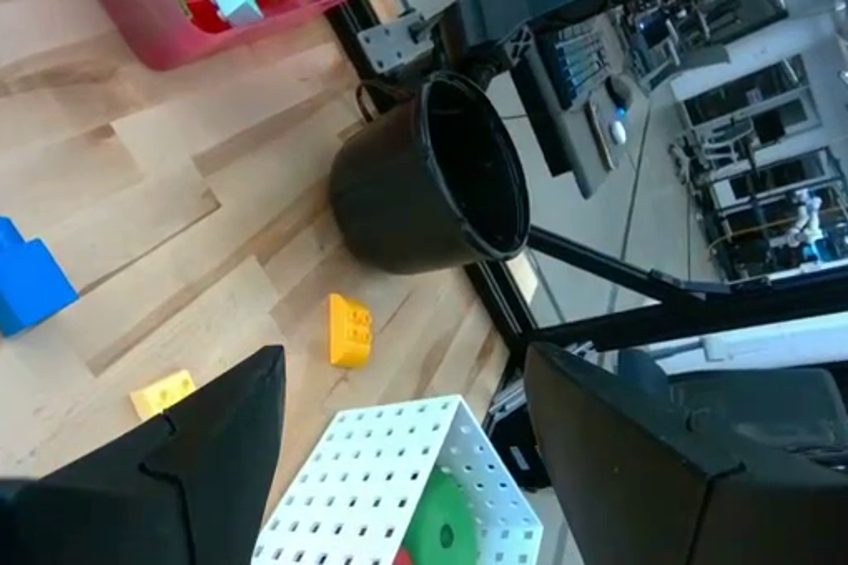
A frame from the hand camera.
What is the remaining forward travel for the fingers to reach the blue block seen at column 22, row 289? -> The blue block seen at column 22, row 289 is 5.9 inches ahead.
Give the distance from the end effector fingertips to the pink tray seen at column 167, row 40. -> Around 13.9 inches to the pink tray.
Relative to my fingertips, how far to the side is the blue block seen at column 22, row 289? -> 7.1 inches to the left.
